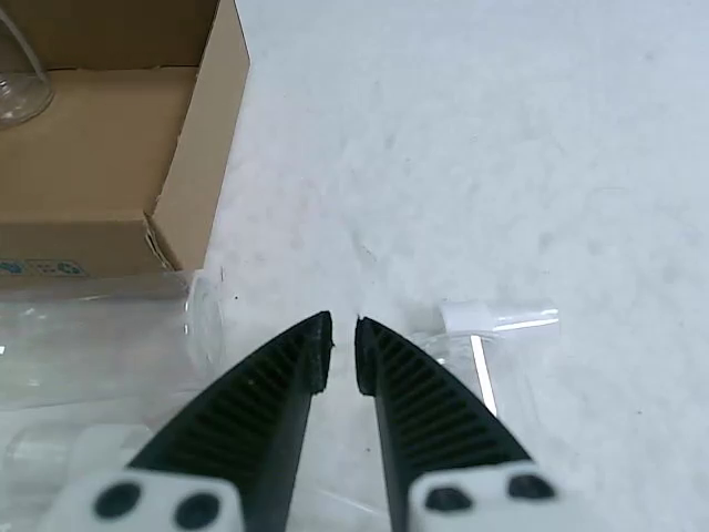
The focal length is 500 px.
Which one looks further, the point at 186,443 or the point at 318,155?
the point at 318,155

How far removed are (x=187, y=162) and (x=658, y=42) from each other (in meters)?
0.304

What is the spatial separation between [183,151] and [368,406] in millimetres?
123

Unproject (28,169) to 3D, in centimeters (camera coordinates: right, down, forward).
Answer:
(-17.6, -5.1, 26.2)

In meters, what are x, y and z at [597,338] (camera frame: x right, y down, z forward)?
(0.095, 0.030, 0.205)

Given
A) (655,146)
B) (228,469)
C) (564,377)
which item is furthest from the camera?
(655,146)

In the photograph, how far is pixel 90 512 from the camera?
0.222 feet

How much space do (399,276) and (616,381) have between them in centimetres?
9.6

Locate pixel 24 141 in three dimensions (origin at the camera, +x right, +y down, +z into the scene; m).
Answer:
(-0.187, -0.069, 0.275)

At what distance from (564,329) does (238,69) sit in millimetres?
218

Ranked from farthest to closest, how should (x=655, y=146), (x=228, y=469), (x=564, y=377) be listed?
(x=655, y=146)
(x=564, y=377)
(x=228, y=469)

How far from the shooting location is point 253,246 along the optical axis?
0.764 feet

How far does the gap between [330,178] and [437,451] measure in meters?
0.189

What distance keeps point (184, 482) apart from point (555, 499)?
5.4 cm

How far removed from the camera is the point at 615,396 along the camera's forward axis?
192 mm

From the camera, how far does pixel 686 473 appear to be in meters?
0.176

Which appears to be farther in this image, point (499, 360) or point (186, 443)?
point (499, 360)

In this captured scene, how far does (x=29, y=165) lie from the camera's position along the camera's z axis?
0.263 metres

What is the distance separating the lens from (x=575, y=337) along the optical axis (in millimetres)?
205

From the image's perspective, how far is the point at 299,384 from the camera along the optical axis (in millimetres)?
114

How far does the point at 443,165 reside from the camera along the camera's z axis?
0.855 feet

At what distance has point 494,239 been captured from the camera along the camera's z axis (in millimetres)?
233

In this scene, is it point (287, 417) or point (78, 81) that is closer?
point (287, 417)
